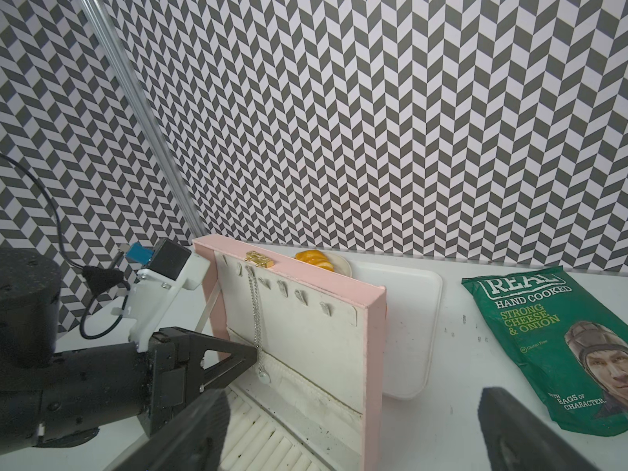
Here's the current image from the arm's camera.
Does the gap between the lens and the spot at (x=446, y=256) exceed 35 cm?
yep

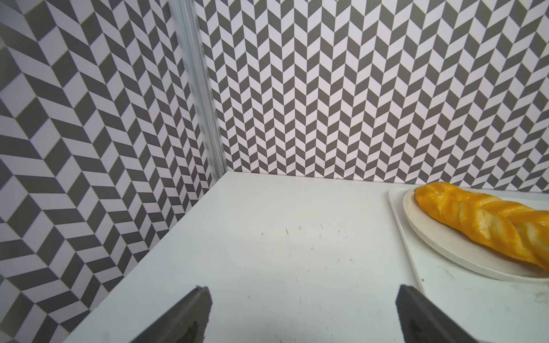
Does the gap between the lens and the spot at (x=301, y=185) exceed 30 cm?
yep

